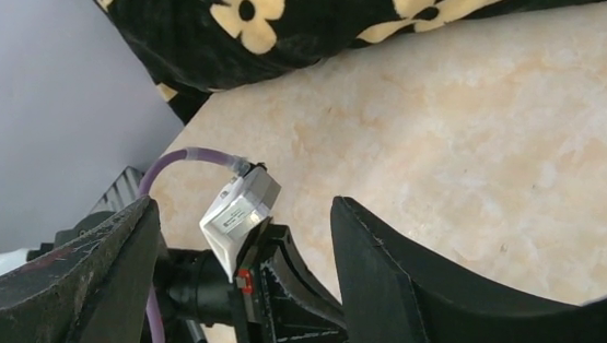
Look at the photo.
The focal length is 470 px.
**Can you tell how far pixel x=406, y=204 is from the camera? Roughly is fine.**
Estimated at 20 inches.

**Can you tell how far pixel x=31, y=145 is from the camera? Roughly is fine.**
Estimated at 28 inches.

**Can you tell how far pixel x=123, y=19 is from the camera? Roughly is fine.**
Estimated at 22 inches.

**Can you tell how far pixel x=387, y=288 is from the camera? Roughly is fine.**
Estimated at 4 inches.

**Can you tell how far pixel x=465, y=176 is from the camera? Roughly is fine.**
Estimated at 19 inches.

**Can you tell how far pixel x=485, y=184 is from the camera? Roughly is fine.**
Estimated at 19 inches.

